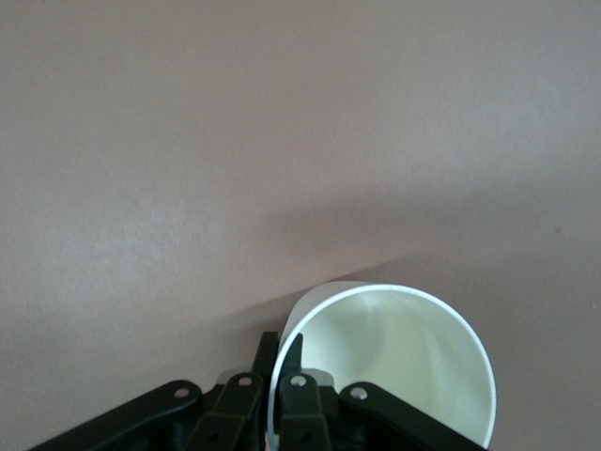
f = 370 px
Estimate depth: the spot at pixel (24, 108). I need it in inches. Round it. 8 in
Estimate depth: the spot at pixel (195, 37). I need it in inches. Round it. 8 in
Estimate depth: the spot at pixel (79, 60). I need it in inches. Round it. 8 in
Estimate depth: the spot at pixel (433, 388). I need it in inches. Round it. 6 in
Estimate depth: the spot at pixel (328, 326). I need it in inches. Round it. 8 in
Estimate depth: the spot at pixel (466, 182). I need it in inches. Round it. 8 in
